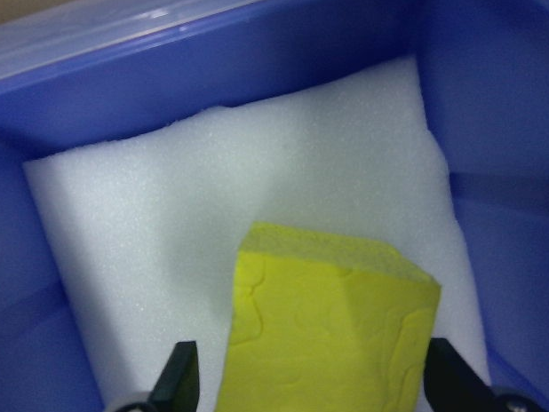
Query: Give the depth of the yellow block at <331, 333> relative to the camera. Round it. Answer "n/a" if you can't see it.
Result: 12 cm
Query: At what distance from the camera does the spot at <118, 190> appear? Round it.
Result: 18 cm
